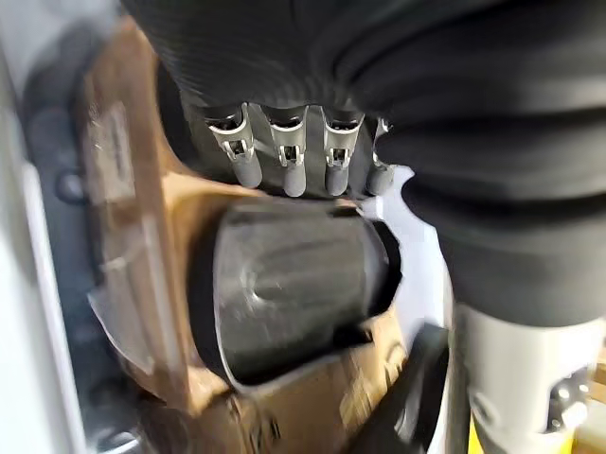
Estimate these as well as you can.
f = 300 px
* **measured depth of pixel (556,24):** 36 mm.
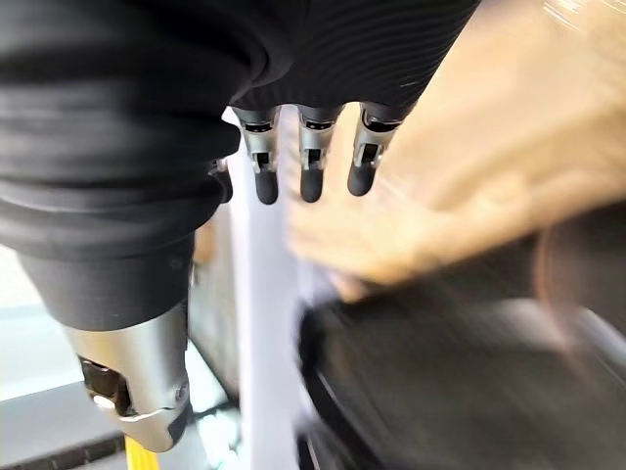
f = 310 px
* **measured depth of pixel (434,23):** 63 mm.
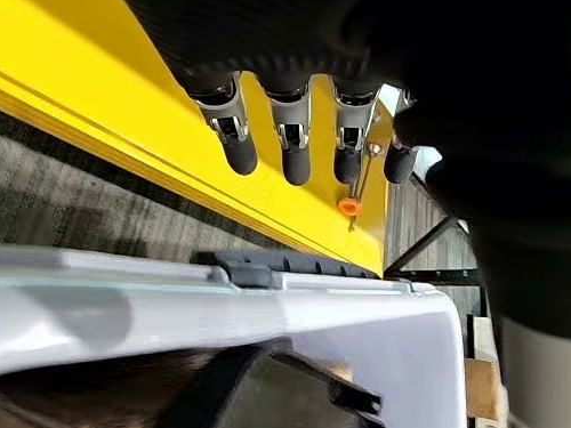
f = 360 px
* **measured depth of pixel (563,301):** 57 mm.
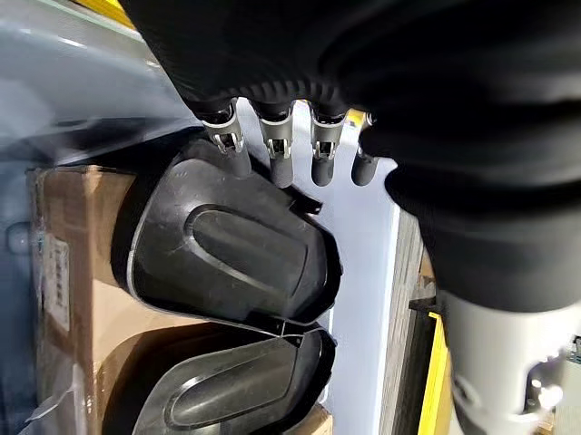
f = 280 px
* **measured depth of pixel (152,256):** 197 mm.
